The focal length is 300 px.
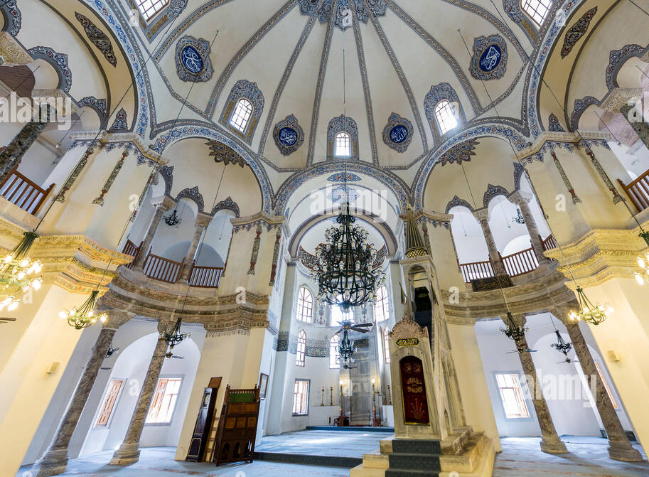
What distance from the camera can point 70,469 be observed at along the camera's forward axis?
7292mm

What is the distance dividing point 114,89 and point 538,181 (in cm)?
1099

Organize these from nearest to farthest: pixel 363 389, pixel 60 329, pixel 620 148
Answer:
1. pixel 60 329
2. pixel 620 148
3. pixel 363 389

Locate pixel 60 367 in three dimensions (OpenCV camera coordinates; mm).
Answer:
(-4648, 2289, 5833)

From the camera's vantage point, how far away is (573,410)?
11.2 metres

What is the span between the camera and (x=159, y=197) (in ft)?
34.9

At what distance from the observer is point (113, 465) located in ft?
24.9

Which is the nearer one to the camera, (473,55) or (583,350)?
(583,350)

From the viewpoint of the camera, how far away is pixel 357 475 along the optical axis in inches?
178

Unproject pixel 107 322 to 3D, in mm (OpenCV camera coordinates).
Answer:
(-5733, 2249, 8676)

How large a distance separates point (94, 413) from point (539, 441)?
586 inches

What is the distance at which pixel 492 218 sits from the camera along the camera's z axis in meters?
14.0

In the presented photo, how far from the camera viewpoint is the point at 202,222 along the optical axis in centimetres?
1134

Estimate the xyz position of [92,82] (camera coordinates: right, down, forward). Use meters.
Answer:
(-5.64, -3.85, 7.94)

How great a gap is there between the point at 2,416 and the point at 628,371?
10.3 m

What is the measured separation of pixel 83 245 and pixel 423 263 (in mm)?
7067

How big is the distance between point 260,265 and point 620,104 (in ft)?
35.5

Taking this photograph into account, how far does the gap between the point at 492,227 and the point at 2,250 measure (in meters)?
16.3

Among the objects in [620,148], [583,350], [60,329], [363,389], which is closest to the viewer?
[60,329]

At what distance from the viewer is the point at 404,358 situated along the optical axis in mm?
5427

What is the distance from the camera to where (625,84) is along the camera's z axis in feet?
21.8

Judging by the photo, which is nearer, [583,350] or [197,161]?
[583,350]

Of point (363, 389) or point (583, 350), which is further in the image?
point (363, 389)
